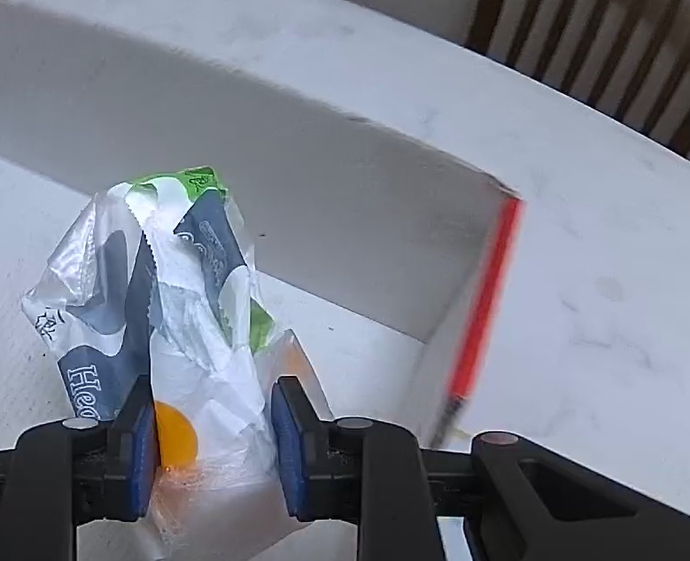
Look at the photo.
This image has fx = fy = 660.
### Estimate depth: point x=484, y=412. Measure in centimetres. Round it.
Around 31 cm.

### Compute the norm of the vector from point x=482, y=386 to point x=540, y=112. Measure in centimetres. Round it.
Approximately 24 cm.

### Please tell me the depth of point x=158, y=267 as seen from the camera. Measure in centimetres. Round it.
I'd estimate 14 cm.

### Depth of point x=540, y=112 from the viewer (centimetres)? Round it.
Point x=540, y=112 sits about 47 cm away.

### Find the depth of point x=14, y=470. Measure in centimetres. Round it.
The camera is 8 cm from point x=14, y=470.

### Which object has the greater depth, point x=127, y=503 or point x=482, y=386?
Point x=482, y=386 is deeper.

### At what distance from the camera does point x=526, y=380 appear (centimetres)? Round it.
About 33 cm from the camera.

